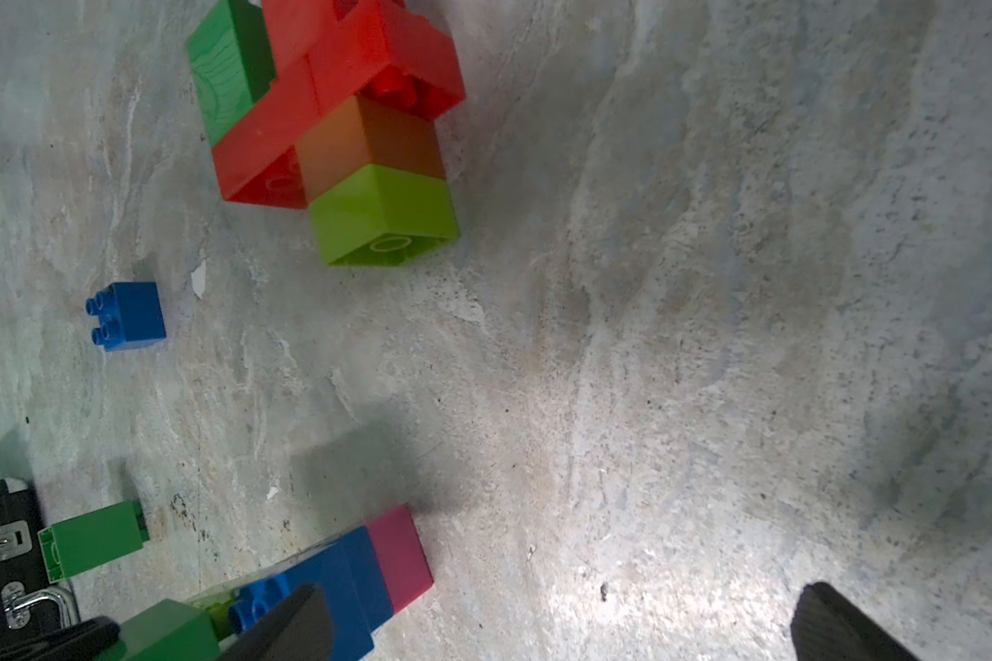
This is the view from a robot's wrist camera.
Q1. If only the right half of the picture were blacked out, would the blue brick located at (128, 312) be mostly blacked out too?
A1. No

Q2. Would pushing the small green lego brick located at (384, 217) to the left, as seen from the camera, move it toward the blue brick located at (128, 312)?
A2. Yes

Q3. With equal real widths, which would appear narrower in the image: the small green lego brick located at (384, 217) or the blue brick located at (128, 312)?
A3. The blue brick

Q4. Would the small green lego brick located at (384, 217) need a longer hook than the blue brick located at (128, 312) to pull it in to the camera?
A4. No

